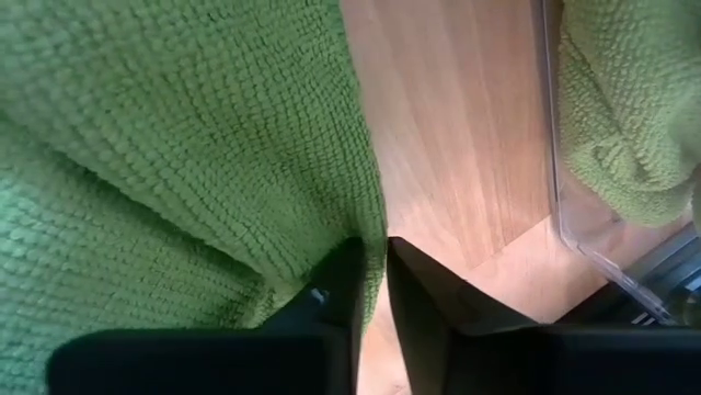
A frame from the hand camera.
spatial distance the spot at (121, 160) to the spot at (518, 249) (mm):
150
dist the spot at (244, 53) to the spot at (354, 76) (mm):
28
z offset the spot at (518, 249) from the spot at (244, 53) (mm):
78
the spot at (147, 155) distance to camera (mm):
75
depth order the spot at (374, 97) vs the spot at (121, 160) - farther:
spot at (374, 97)
